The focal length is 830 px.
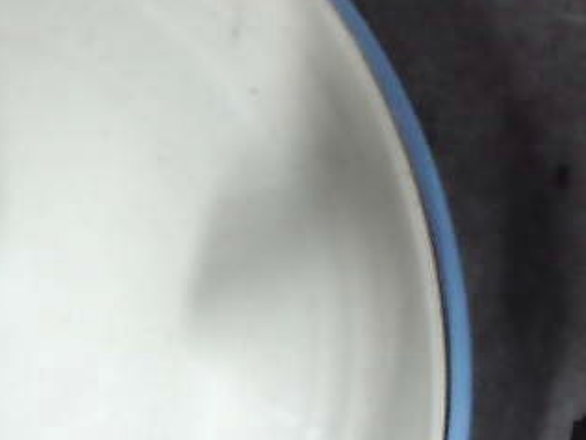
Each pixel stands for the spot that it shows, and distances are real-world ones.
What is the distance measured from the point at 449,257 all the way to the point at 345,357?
0.109ft

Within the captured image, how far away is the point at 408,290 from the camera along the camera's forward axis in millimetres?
137

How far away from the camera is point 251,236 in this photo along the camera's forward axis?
0.158 metres

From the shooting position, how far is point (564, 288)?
0.472 ft

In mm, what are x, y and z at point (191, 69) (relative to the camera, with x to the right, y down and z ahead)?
(-19, -28, 156)

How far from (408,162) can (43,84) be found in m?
0.084

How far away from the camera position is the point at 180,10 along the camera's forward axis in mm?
151

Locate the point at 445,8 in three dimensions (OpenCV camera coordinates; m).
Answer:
(0.027, -0.037, 0.149)

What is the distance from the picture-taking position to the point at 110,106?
0.166m

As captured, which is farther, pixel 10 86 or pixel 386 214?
pixel 10 86

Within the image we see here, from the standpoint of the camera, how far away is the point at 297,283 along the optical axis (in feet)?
0.503

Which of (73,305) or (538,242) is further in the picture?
(73,305)

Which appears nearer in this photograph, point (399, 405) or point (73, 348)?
point (399, 405)

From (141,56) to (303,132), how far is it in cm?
3.7

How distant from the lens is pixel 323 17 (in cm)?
12.9

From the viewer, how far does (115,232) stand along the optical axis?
170 mm

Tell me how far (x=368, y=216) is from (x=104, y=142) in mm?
58

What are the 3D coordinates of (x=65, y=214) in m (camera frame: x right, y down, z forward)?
(-0.047, -0.001, 0.173)

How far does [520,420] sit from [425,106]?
0.058 metres

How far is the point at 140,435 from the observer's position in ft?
0.557
